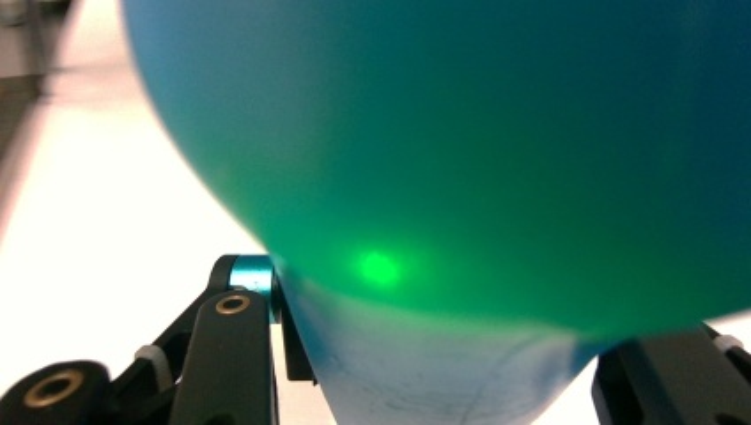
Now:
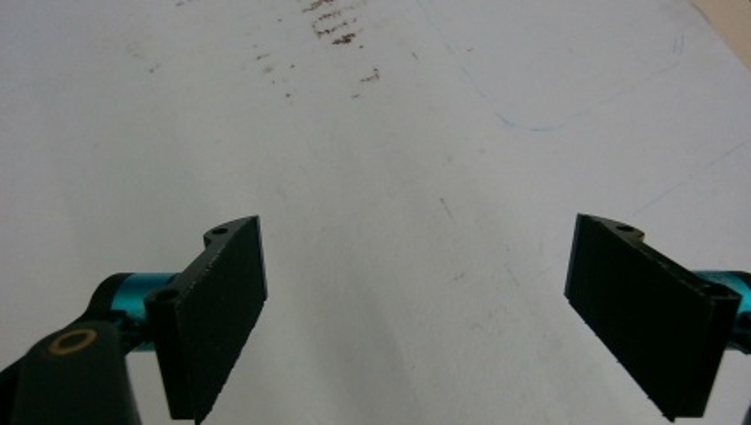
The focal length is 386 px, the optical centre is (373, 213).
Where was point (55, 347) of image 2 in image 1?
on the gripper
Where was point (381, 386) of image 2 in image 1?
out of view
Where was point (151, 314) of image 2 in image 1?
on the gripper
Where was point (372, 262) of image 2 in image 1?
out of view
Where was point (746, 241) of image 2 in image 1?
out of view
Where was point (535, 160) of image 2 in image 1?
out of view
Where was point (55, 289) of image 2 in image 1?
out of view
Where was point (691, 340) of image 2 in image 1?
on the gripper
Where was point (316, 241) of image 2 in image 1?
out of view
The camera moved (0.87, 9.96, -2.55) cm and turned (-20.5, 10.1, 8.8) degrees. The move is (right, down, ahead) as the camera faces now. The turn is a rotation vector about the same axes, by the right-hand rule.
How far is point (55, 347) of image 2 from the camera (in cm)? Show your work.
Same point in image 1: it moves with the camera, so can't triangulate
Depth ≈ 5.6 cm
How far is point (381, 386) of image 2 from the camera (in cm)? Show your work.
Same point in image 1: out of view, so can't triangulate
Depth ≈ 19.3 cm
